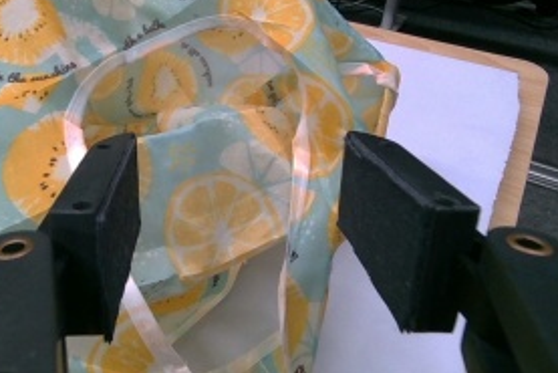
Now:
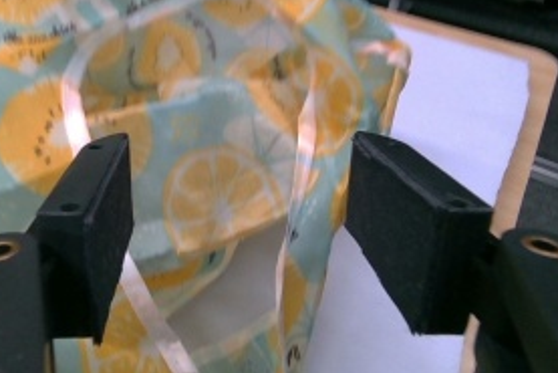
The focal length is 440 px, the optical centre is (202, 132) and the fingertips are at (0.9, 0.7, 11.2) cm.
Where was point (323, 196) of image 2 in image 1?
[320, 216]
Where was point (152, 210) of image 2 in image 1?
[154, 237]
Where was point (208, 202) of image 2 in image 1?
[208, 227]
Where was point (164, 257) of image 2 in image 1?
[167, 282]
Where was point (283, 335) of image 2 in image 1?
[288, 355]
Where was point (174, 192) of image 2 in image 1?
[175, 219]
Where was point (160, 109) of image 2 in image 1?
[158, 139]
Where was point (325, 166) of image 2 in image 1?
[320, 187]
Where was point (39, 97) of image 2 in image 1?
[43, 134]
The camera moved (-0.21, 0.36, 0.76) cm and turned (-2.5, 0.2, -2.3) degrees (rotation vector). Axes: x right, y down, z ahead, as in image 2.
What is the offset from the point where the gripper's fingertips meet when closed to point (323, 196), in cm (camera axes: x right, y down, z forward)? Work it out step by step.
In image 1: (320, 216)
Lens distortion: small
Without the rotation = (320, 216) rotated by (2.5, -0.2, 2.3) degrees = (314, 201)
Shift in x = 314 − 323 = -9 px, too small to triangulate
Depth by eye ≈ 17.1 cm
Right of the camera = (x − centre x) × depth / focal length = (323 − 202) × 17.1 / 440 = 4.7 cm
Down from the camera = (y − centre y) × depth / focal length = (196 − 132) × 17.1 / 440 = 2.5 cm
Offset = (right, down, depth) − fingertips = (4.7, 2.5, 17.1) − (0.9, 0.7, 11.2) = (3.8, 1.8, 5.9) cm
Would closing now pinch that exact spot? no
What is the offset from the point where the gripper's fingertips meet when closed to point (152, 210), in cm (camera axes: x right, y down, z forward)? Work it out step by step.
In image 1: (154, 237)
Lens distortion: small
Without the rotation = (154, 237) rotated by (2.5, -0.2, 2.3) degrees = (149, 215)
Shift in y = 215 − 210 = 5 px, too small to triangulate
Depth by eye ≈ 16.3 cm
Right of the camera = (x − centre x) × depth / focal length = (152 − 202) × 16.3 / 440 = -1.9 cm
Down from the camera = (y − centre y) × depth / focal length = (210 − 132) × 16.3 / 440 = 2.9 cm
Offset = (right, down, depth) − fingertips = (-1.9, 2.9, 16.3) − (0.9, 0.7, 11.2) = (-2.8, 2.2, 5.1) cm
Would closing now pinch that exact spot? no
